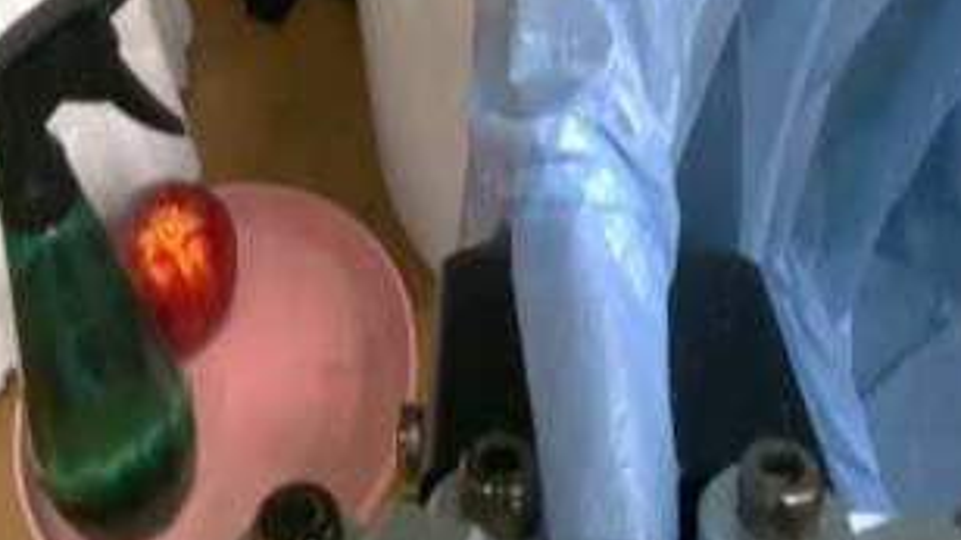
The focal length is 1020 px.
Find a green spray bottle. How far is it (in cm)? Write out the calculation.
Position in the image: (101, 376)
Opposite edges: (4, 32), (184, 485)
Apparent span = √((184 − 4)² + (485 − 32)²) = 487 px
Physical span ≈ 20.5 cm
Distance = focal length × physical span / apparent span = 1020 × 20.5 / 487 = 42.9 cm
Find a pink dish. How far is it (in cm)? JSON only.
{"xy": [301, 382], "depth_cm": 56.7}
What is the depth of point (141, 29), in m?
0.541
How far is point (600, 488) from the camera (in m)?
0.094
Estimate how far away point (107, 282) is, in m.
0.452
